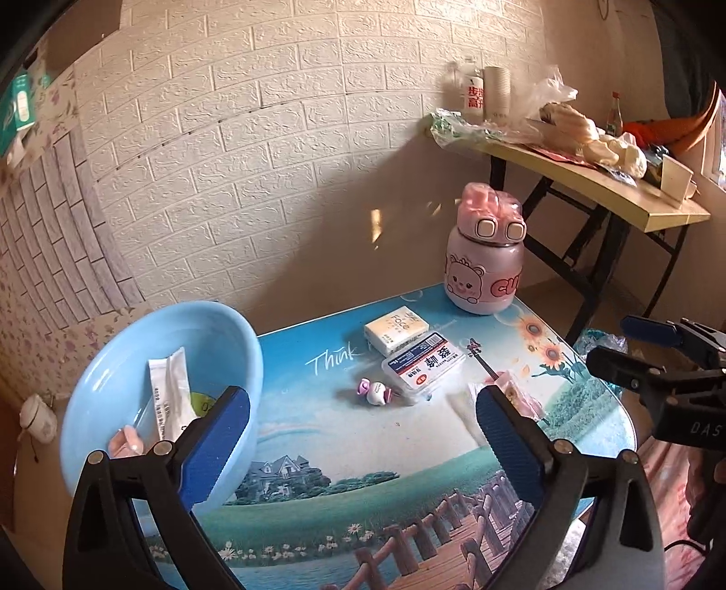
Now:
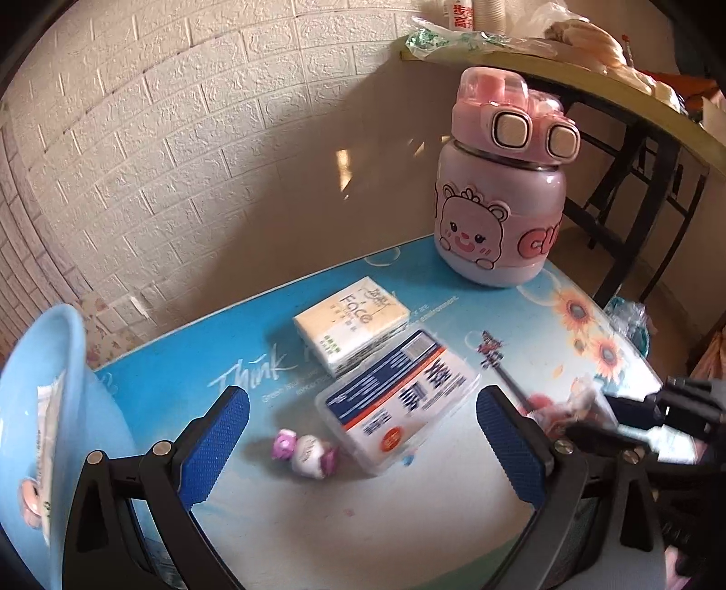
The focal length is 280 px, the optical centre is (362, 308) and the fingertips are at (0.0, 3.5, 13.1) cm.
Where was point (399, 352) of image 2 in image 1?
[424, 342]
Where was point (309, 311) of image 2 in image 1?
[373, 322]
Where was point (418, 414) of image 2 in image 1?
[434, 369]
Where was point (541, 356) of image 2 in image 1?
[504, 352]
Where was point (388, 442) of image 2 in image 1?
[419, 380]
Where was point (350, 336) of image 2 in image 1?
[398, 335]
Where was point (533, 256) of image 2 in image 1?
[501, 295]
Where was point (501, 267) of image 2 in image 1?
[481, 302]
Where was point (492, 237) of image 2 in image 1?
[476, 285]
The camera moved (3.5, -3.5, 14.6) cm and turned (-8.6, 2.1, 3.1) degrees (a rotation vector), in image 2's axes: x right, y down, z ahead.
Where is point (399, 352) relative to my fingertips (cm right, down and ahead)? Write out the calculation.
Match in image 1: (424, 342)
Lens distortion: small
With the camera's turn undone = (424, 342) rotated by (8.6, -2.1, -3.1) degrees = (414, 297)
Parallax in y = 297 - 352 = -55 px
Pixels from centre = 297 - 308 = -11 px
Depth = (focal length × move down - pixels from centre × move ahead) / parallax = (280 × (-3.5) - (-11) × 14.6) / (-55) = (-980 - (-160.6)) / (-55) = -819.4 / (-55) = 14.9 cm
Right of the camera = (x - centre x) × depth / focal length = (399 - 362) × 14.9 / 280 = 2.0 cm
Down from the camera = (y - centre y) × depth / focal length = (352 - 308) × 14.9 / 280 = 2.3 cm
Offset = (right, down, depth) - fingertips = (2.0, 2.3, 14.9) - (0.0, 3.5, 13.1) = (2.0, -1.2, 1.8) cm
Between the fingers? no
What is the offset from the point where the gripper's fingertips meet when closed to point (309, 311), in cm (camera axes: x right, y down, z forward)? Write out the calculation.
Match in image 1: (373, 322)
Lens distortion: small
With the camera's turn undone = (373, 322) rotated by (8.6, -2.1, -3.1) degrees = (362, 280)
Parallax in x = 362 - 309 = 53 px
Pixels from centre = 362 - 362 = 0 px
Depth = (focal length × move right - pixels from centre × move ahead) / parallax = (280 × 3.5 - 0 × 14.6) / 53 = (980 - 0) / 53 = 980 / 53 = 18.5 cm
Right of the camera = (x - centre x) × depth / focal length = (309 - 362) × 18.5 / 280 = -3.5 cm
Down from the camera = (y - centre y) × depth / focal length = (311 - 308) × 18.5 / 280 = 0.2 cm
Offset = (right, down, depth) - fingertips = (-3.5, 0.2, 18.5) - (0.0, 3.5, 13.1) = (-3.5, -3.3, 5.4) cm
Between the fingers? no
